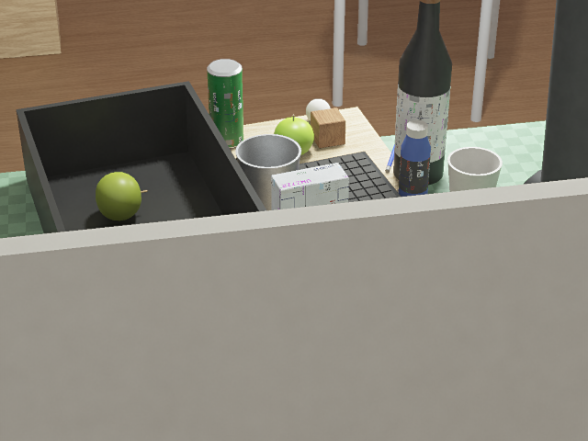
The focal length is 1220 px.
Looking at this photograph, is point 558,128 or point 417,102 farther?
point 417,102

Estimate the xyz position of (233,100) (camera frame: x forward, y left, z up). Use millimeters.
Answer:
(1866, 92, 183)

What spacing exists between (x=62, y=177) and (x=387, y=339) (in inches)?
40.80

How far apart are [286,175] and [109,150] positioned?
44.0 cm

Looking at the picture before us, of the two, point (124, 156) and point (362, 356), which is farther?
point (124, 156)

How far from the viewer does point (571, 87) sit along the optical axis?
142.6 cm

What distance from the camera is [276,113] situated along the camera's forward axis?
130.76 inches

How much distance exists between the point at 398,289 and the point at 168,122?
1038mm

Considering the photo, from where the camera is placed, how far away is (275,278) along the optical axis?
85.4cm

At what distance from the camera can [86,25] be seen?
377.2cm

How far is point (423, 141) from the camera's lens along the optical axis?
1743mm

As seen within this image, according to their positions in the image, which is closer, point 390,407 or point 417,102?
point 390,407

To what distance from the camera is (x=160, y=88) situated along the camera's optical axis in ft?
5.995

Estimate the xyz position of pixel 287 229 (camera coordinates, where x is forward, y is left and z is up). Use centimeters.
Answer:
(83.1, 0.5, -0.6)

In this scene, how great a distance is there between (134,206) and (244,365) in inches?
33.71

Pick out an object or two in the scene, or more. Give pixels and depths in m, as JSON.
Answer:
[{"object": "block", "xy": [328, 128], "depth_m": 1.899}]

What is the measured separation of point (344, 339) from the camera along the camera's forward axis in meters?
0.897

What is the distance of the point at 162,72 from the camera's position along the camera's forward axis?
11.543ft
